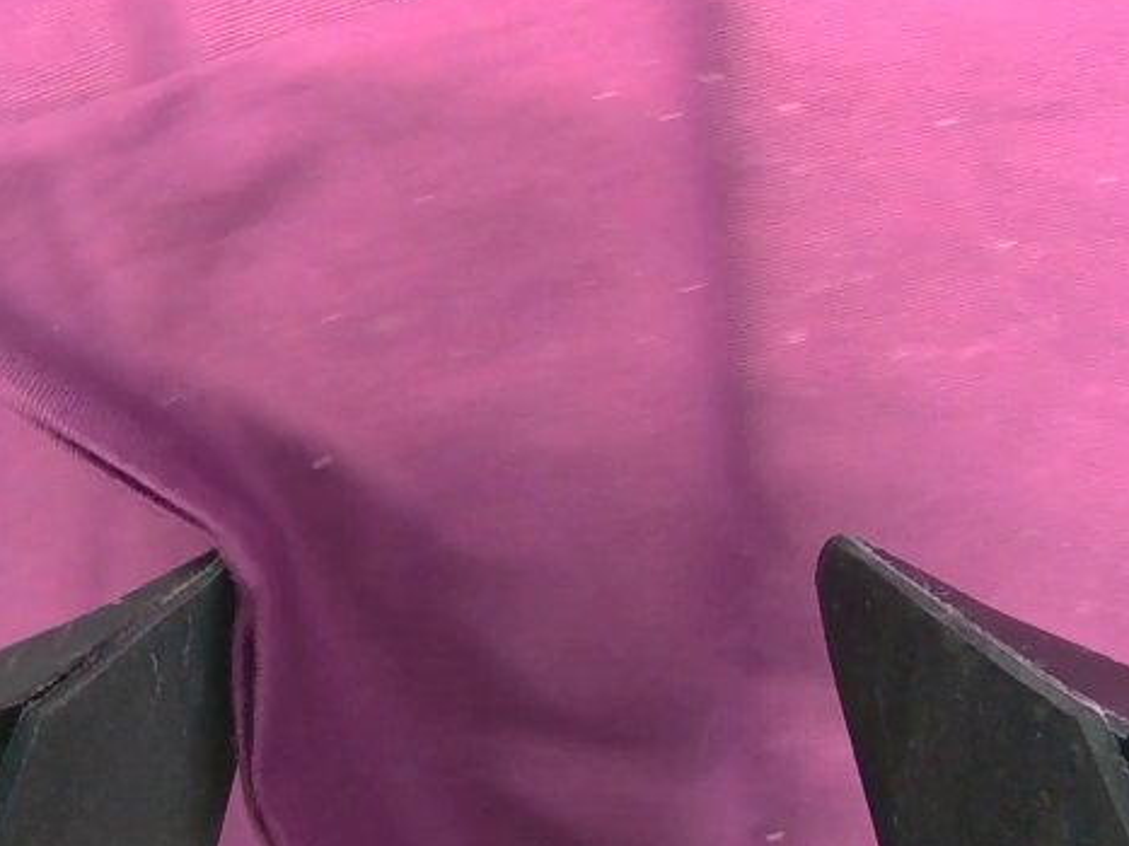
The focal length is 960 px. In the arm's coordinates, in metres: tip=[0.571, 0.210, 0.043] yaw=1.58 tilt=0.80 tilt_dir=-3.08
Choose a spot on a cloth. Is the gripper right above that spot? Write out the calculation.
Cloth: at (1004, 78)
Where the gripper would land: (550, 544)
Error right in the image ≈ 0.075 m
Error up in the image ≈ 0.077 m
Image right, in the arm's axes = (cos(yaw), sin(yaw)) = (cos(1.58), sin(1.58)) = (-0.009, 1.000)
Image up, in the arm's axes = (-sin(yaw), cos(yaw)) = (-1.000, -0.009)
Move = error right × image right + error up × image up = 0.075 × (-0.009, 1.000) + 0.077 × (-1.000, -0.009) = (-0.078, 0.074) m
New position = tip + move = (0.571, 0.210) + (-0.078, 0.074) = (0.493, 0.284) m
Distance to move = √((-0.078)² + 0.074²) = 0.108 m
Lined up (within 0.02 m)? 0.108 ≥ 0.02, so no
